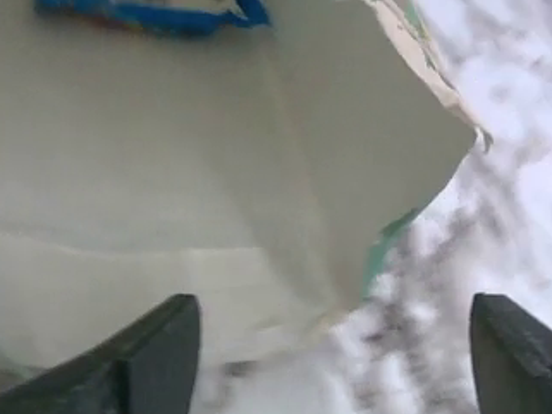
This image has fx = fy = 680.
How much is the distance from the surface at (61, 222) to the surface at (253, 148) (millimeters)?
101 millimeters
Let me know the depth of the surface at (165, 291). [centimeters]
27.3 centimeters
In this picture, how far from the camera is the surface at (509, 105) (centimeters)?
47.9 centimeters
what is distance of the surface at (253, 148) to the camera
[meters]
0.339 meters
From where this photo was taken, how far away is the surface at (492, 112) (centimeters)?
46.5 centimeters
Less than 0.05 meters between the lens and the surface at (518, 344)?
no
